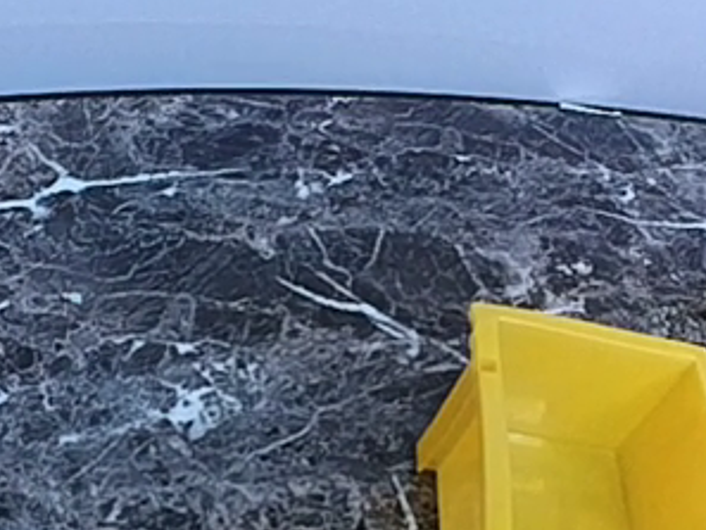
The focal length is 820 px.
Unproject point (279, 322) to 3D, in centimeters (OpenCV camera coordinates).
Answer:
(-3.6, 2.8, 40.2)

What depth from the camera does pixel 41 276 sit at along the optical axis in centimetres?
38.6

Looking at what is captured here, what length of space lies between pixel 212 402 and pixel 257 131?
8.21 inches

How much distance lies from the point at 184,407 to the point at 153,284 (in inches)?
2.96

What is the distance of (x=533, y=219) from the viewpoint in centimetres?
51.6

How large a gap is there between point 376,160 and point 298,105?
6.9 centimetres

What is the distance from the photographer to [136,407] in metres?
0.35

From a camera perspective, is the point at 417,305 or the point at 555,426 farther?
the point at 417,305

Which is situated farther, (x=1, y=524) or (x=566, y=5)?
(x=566, y=5)

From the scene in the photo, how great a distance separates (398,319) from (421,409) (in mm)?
56

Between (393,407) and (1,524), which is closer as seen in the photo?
(1,524)

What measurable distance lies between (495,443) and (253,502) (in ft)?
0.36

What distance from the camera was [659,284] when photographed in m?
0.50

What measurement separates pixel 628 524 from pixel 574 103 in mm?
419

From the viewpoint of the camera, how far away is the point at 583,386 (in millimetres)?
353

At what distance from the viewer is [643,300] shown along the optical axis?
488mm

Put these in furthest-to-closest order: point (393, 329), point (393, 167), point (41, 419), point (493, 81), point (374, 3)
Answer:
point (493, 81) → point (374, 3) → point (393, 167) → point (393, 329) → point (41, 419)

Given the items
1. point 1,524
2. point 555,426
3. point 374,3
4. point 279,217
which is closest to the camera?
point 1,524

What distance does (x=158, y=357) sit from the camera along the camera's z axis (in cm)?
36.9

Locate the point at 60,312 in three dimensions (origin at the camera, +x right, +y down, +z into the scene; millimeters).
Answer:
(-140, 21, 373)

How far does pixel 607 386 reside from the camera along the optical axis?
1.157 ft

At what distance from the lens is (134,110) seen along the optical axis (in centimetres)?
49.6

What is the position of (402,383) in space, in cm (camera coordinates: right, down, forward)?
(2.4, 5.8, 39.4)
